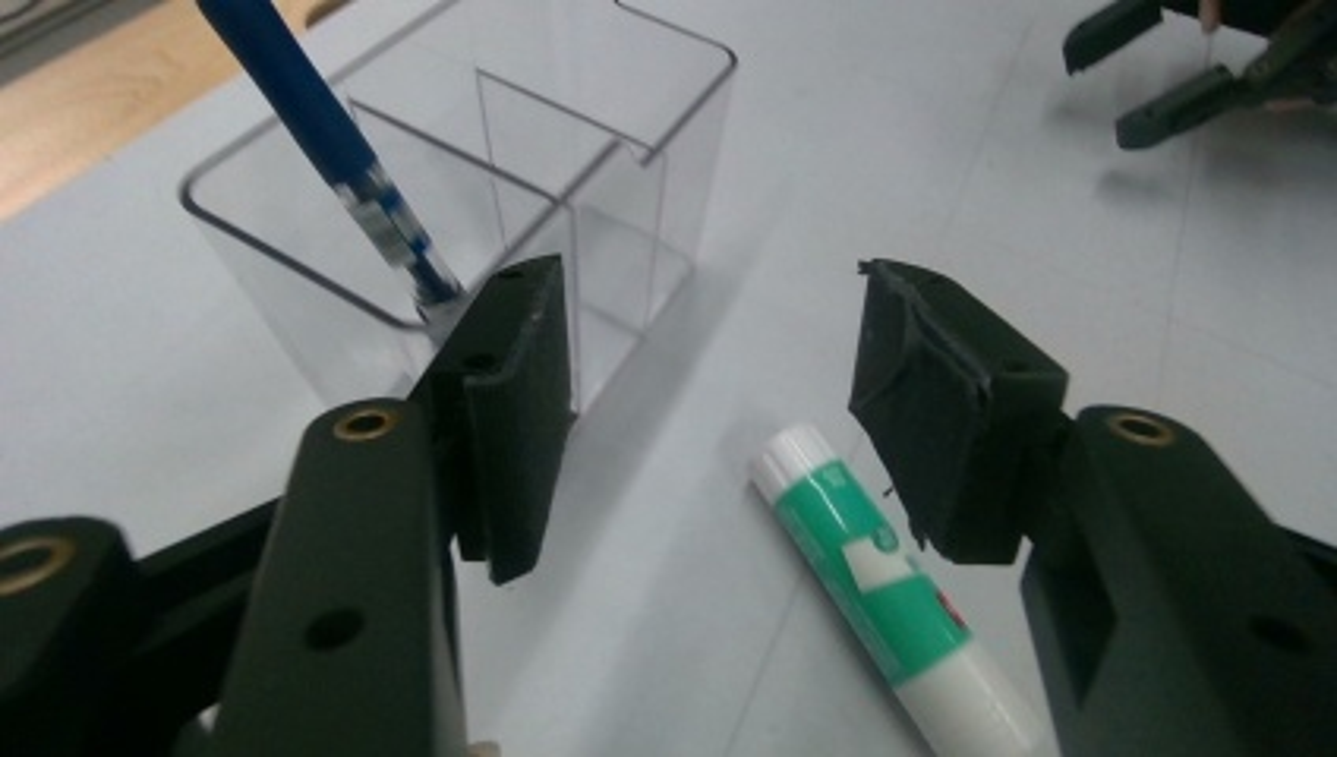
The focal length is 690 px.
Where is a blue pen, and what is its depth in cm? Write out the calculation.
Pixel: (364, 181)
Endpoints: (314, 161), (357, 130)
Apparent span = √((357 − 314)² + (161 − 130)²) = 53 px
True span ≈ 1.0 cm
Depth = focal length × true span / apparent span = 690 × 1.0 / 53 = 13.0 cm
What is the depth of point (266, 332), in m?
0.23
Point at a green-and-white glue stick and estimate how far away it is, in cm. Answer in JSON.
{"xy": [972, 714], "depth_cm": 16.2}
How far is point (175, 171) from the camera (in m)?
0.26
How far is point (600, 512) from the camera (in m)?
0.20
